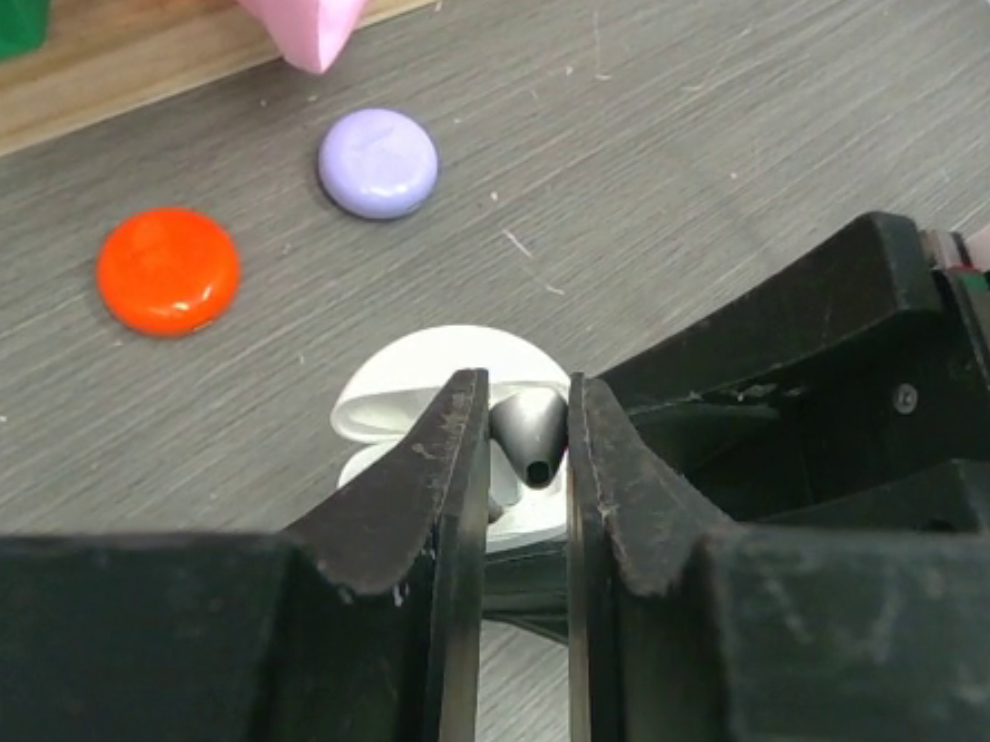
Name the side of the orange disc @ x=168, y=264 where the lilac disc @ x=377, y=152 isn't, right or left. left
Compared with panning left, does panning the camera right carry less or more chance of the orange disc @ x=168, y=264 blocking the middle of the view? less
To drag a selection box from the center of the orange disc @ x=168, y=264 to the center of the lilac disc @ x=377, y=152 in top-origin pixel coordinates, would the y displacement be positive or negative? negative
